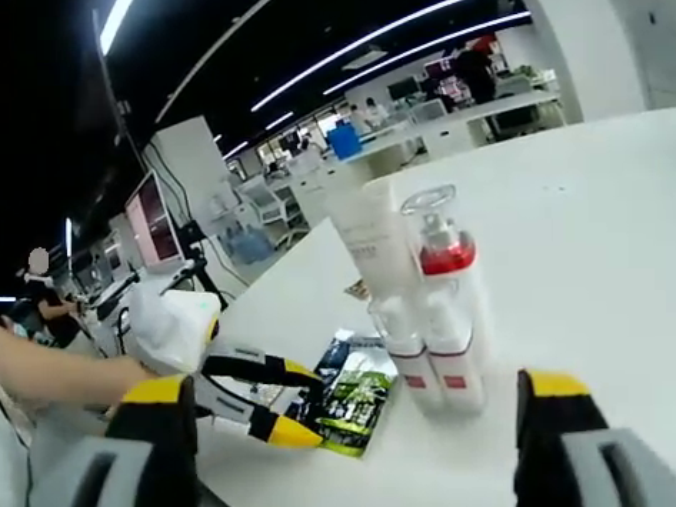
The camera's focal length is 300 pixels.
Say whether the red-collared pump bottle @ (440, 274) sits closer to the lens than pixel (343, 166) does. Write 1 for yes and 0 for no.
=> 1
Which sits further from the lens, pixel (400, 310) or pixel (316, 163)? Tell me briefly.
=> Pixel (316, 163) is the more distant one.
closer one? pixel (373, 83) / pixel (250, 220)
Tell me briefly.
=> Pixel (250, 220), it seems.
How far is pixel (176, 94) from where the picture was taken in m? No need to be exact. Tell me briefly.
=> It's 3.2 meters away.
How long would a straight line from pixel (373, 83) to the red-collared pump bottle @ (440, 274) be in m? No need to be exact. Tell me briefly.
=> Approximately 5.6 meters.
